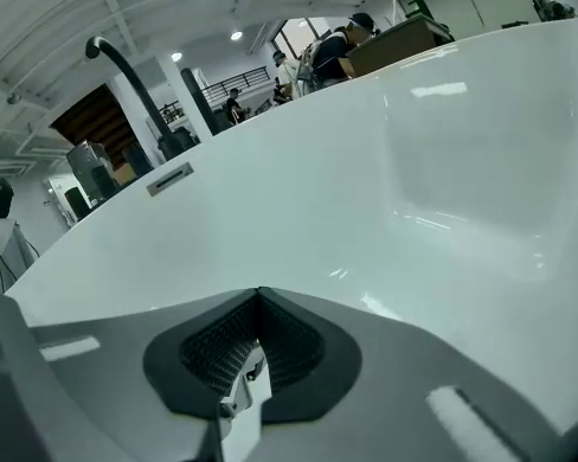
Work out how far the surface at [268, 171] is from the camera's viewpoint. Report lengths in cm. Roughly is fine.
41 centimeters

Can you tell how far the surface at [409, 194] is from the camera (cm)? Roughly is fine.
51 centimeters

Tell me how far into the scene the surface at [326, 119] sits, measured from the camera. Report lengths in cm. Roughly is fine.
42 centimeters

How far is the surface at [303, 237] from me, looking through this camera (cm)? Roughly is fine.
51 centimeters

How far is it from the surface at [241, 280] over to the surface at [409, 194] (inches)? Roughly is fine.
22 inches

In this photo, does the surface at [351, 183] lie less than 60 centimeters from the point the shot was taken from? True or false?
True

